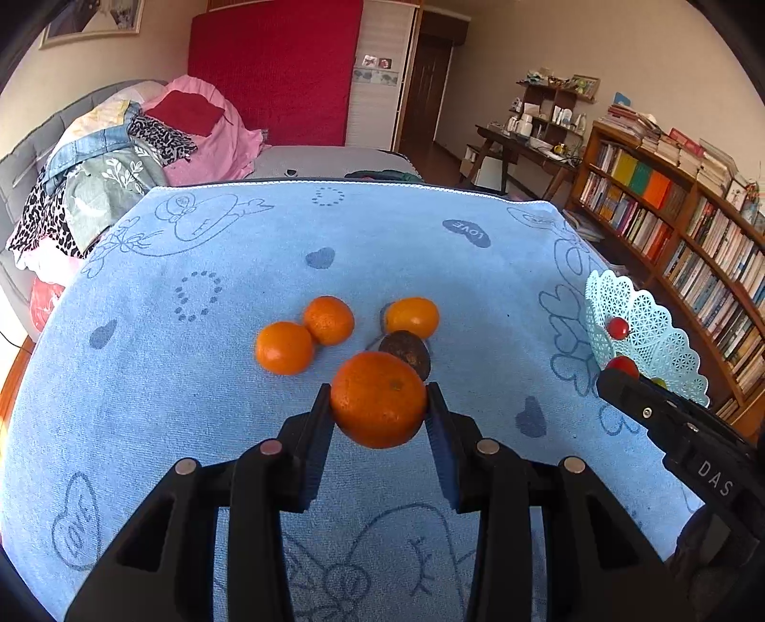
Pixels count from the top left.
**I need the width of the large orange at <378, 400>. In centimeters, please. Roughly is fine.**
4 cm

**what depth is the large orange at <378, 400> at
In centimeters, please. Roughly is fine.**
10 cm

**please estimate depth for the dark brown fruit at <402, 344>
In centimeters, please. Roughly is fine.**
20 cm

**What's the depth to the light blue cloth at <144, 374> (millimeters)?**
169 mm

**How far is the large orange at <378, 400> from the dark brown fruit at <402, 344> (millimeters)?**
108 mm

